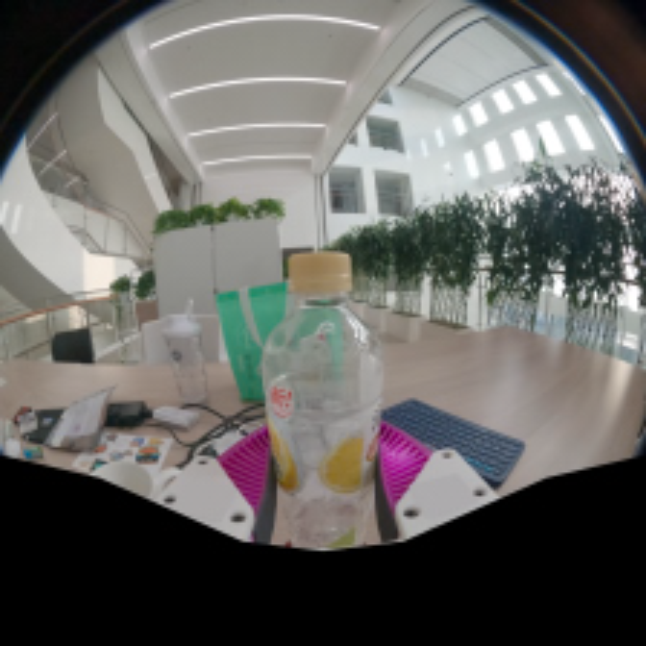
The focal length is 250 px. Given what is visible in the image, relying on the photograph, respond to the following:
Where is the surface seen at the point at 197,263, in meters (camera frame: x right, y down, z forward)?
(-1.448, -0.669, 2.598)

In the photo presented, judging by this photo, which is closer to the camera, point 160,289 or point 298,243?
point 160,289

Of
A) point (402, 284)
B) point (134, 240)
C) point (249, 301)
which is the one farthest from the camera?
point (134, 240)

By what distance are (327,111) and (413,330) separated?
5447 mm

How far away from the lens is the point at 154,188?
178.08 inches

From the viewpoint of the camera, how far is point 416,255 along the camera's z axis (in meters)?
3.058

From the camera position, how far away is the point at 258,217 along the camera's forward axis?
9.079ft

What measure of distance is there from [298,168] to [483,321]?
765.0 cm

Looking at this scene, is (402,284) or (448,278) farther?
(402,284)

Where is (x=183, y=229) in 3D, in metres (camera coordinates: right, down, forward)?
(-1.654, -1.094, 2.498)

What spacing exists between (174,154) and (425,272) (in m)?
6.725

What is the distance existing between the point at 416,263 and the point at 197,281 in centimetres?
272.3

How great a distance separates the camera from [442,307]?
2794 millimetres

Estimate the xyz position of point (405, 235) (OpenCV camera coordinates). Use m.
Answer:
(1.121, -1.192, 3.194)

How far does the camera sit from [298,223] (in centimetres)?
755.1

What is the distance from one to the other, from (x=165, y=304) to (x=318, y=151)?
629.6 cm

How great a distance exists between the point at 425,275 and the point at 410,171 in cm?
550.2

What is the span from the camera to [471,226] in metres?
2.212

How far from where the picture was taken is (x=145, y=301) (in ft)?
8.438

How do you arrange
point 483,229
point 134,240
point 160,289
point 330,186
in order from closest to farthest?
point 483,229, point 160,289, point 134,240, point 330,186

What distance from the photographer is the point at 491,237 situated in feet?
6.629

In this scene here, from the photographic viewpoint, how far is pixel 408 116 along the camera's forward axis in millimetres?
5448
